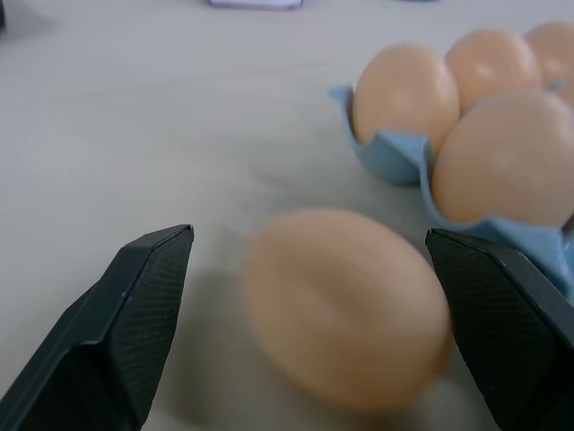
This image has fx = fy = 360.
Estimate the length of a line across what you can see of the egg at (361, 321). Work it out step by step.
Physical size ~ 4.9 cm
Opposite edges: (262, 228), (428, 384)
Size in the image = sqrt((428 - 262)**2 + (384 - 228)**2) = 228 px
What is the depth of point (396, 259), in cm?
7.4
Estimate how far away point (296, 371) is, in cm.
7.5
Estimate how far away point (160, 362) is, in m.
0.07
